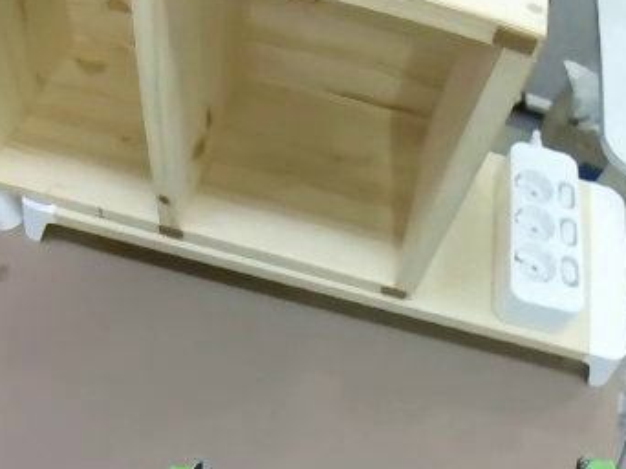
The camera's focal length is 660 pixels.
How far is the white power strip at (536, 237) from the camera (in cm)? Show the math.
Actual size: about 7.6 cm
Endpoints: (496, 237), (581, 237)
Size in pixels = 581 - 496 = 85 px
Distance = focal length * actual size / size in pixels = 660 * 7.6 / 85 = 59.0 cm
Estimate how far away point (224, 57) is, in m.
0.51
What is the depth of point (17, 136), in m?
0.53
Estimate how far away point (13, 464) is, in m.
0.47
